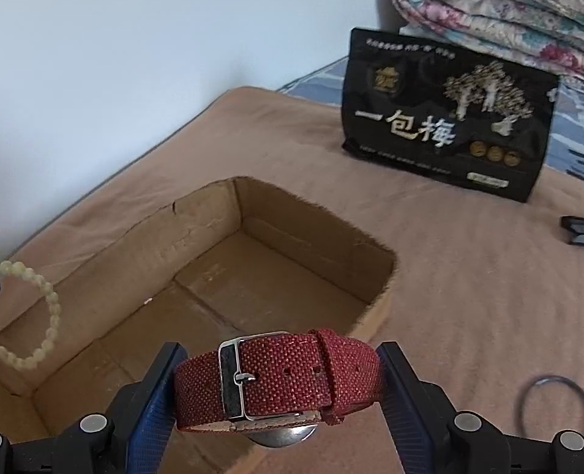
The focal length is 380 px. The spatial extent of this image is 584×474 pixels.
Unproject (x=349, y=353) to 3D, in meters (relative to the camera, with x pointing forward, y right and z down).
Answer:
(0.087, 0.014, 0.028)

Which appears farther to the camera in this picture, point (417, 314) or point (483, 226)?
point (483, 226)

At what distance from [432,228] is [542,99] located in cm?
18.4

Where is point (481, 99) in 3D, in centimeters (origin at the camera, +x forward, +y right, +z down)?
(33.4, 19.5, -14.3)

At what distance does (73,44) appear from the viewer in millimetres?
330

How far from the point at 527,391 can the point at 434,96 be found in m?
0.294

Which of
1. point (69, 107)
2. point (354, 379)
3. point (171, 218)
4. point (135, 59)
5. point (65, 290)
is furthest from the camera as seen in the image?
point (135, 59)

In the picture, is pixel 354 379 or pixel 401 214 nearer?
pixel 354 379

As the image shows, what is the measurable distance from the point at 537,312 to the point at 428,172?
0.200 metres

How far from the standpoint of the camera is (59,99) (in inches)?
13.58

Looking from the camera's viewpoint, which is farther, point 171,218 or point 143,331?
point 171,218

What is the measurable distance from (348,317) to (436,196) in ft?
0.618

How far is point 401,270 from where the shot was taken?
0.303 meters

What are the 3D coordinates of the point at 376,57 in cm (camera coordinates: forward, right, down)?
(36.3, 9.0, -19.2)

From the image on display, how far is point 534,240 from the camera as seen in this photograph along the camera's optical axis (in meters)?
0.321

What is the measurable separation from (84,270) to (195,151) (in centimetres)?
26.2

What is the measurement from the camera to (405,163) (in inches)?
15.99

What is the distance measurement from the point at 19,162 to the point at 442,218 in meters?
0.450

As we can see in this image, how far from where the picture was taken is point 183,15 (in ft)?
1.446

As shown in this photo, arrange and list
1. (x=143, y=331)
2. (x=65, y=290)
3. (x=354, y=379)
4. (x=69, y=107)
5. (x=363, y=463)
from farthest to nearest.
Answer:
(x=69, y=107) > (x=143, y=331) > (x=65, y=290) > (x=363, y=463) > (x=354, y=379)

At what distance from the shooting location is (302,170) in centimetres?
41.7

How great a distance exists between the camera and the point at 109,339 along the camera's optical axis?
25.7 cm

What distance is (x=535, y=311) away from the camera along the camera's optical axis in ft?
0.852
